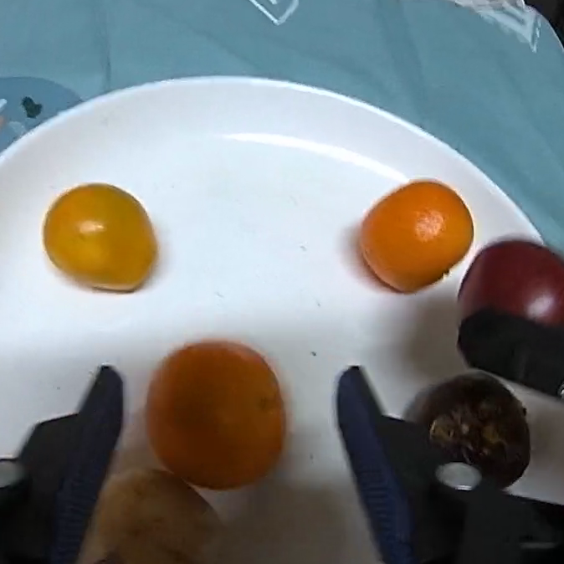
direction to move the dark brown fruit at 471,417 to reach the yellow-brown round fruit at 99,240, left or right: left
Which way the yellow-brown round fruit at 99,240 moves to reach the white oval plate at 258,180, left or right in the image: right.
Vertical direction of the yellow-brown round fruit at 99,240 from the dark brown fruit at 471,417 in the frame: up
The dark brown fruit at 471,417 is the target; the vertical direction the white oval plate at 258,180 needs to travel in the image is down.
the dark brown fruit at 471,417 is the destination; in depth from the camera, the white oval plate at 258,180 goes closer
